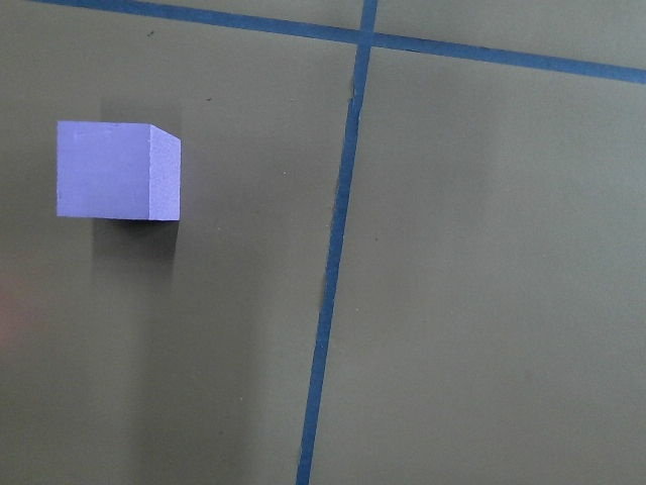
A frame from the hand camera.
[request] From this vantage point, how far off is the spot at (248,207)? No need to be exact.
[reply] 35 centimeters
[request] What's the distance to the spot at (622,230) from the camera position? No need to be exact.
[reply] 35 centimeters
[request] From this vantage point, how far off is the spot at (44,22)? No need to be exact.
[reply] 35 centimeters
[request] How far apart, point to point, are the spot at (248,207) and the spot at (622,230)? No need to be exact.
[reply] 28 centimeters
[request] i need the depth for the spot at (223,371)
No need to be exact.
[reply] 36 centimeters
[request] distance from camera to the spot at (333,102)? No need to be exact.
[reply] 35 centimeters
